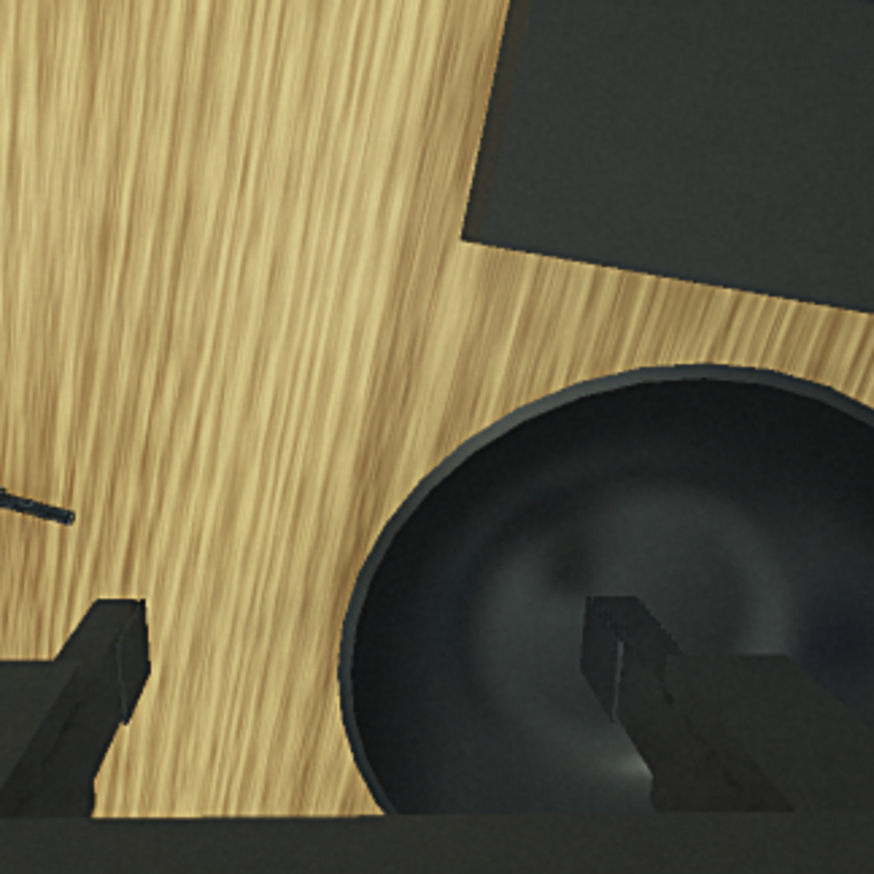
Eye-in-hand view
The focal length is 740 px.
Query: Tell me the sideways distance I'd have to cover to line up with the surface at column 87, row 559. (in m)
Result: 0.070 m to the left.
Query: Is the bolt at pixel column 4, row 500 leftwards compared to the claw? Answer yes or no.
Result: Yes.
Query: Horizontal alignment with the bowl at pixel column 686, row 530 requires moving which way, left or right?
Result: Right.
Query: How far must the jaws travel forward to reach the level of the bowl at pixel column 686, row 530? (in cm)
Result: 1.6 cm.
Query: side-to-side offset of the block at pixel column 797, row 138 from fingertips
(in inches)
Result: 2.9 in to the right.
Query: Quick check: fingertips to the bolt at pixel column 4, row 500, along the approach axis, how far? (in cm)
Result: 2.2 cm.
